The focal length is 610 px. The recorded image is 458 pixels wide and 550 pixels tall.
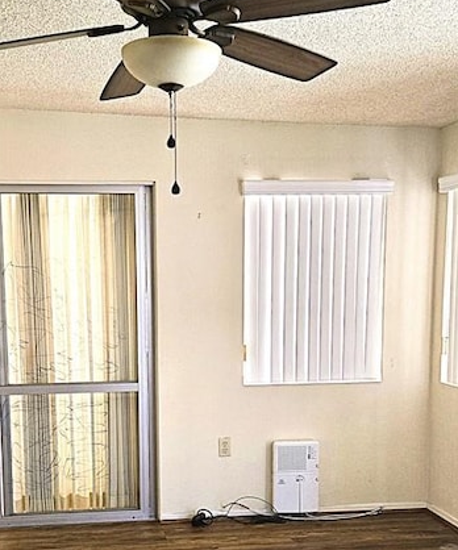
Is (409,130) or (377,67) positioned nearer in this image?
(377,67)

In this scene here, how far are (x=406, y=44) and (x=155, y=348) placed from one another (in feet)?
7.05

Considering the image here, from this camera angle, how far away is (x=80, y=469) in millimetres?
3798

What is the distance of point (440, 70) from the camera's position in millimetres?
3074

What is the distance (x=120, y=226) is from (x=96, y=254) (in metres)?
0.23

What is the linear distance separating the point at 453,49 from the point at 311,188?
128 cm

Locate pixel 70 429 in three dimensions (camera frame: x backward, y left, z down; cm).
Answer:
(-377, 102, 99)

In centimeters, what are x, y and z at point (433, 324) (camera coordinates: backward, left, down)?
(-417, -132, 33)

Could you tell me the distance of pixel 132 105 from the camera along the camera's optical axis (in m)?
3.55

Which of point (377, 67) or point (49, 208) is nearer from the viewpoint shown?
point (377, 67)

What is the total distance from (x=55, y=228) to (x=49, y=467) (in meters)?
1.53

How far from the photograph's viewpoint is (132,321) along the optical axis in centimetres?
385

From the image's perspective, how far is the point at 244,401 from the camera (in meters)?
3.93

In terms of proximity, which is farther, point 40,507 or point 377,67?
point 40,507

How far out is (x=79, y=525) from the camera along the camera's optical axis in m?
3.70

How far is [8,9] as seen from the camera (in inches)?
88.5

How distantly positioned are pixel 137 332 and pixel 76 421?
0.70 m

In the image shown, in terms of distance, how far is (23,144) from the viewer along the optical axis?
3.60 m

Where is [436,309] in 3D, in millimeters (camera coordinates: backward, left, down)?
(-4152, -1326, 238)

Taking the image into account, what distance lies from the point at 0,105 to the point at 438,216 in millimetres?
2800

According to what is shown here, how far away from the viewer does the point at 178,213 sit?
3.82 m
